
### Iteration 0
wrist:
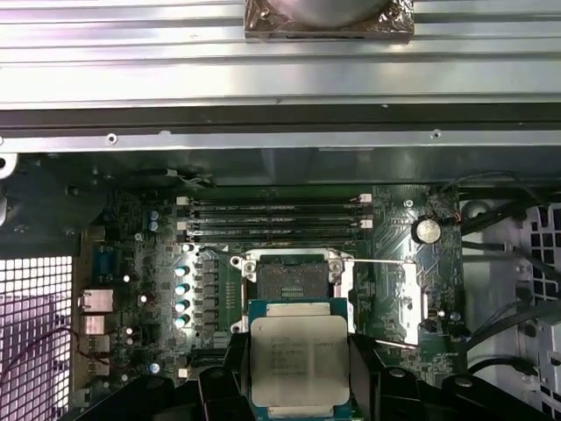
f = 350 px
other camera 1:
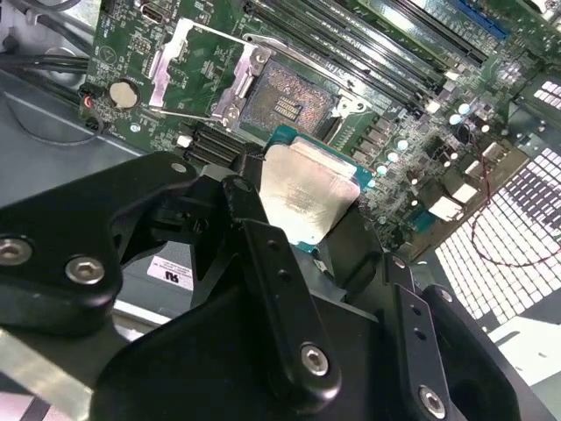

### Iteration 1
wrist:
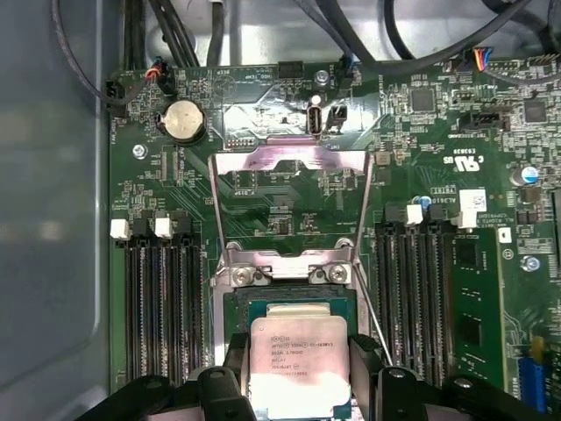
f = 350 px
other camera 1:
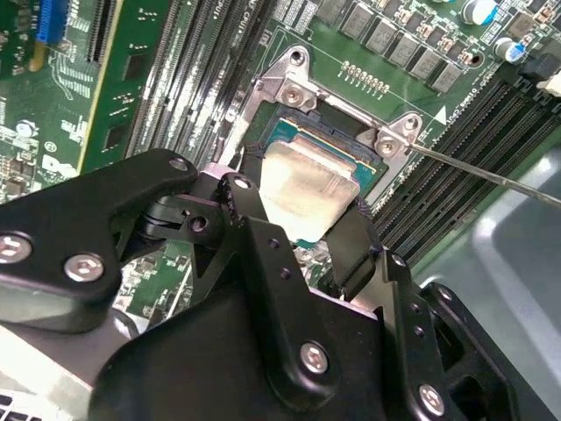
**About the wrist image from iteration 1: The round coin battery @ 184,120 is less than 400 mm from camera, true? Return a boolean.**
true

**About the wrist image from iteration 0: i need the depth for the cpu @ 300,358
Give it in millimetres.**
151

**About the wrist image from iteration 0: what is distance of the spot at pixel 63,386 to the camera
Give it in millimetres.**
242

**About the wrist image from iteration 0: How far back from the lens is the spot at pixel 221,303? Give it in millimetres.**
288

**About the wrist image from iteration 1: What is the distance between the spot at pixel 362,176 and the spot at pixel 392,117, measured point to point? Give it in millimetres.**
35

